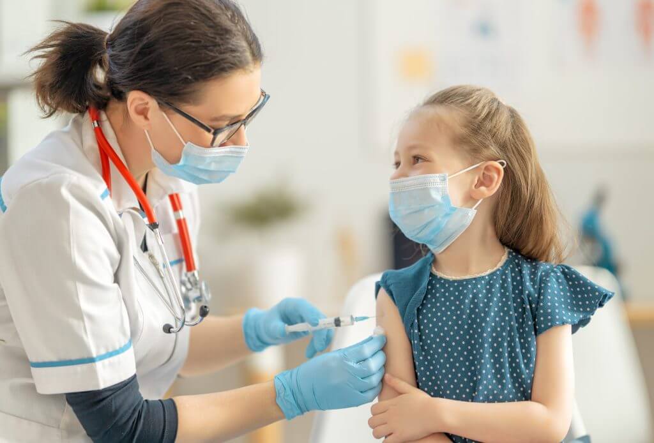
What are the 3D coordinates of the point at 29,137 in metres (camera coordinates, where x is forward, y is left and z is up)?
(2.41, 1.08, 0.31)

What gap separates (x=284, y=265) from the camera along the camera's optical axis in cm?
271

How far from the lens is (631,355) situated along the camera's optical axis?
1.77 m

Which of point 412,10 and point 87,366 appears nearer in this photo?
point 87,366

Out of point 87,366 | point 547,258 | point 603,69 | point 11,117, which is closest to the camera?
point 87,366

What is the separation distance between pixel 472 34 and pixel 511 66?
0.22 metres

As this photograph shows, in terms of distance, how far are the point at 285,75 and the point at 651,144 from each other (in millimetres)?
1629

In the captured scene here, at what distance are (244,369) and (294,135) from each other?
105 centimetres

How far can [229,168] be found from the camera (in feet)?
4.47

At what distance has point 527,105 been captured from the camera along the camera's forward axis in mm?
2859

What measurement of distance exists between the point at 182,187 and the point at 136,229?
0.17 metres

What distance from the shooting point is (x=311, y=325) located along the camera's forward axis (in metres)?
1.49

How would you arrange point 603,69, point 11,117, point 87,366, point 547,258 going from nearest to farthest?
point 87,366 → point 547,258 → point 11,117 → point 603,69

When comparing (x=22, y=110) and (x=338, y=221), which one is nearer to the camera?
(x=22, y=110)

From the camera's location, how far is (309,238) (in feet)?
9.81

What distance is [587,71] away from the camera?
2.87m

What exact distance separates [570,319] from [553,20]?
6.59ft

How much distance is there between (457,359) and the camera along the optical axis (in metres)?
1.25

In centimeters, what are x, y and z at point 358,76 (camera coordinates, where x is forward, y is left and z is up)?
(294, -14, 64)

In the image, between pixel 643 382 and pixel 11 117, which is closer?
pixel 11 117

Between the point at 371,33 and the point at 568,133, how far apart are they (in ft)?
3.17

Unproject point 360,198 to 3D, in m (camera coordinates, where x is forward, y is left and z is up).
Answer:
(2.97, -0.15, 0.10)

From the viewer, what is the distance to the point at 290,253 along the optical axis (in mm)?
2787
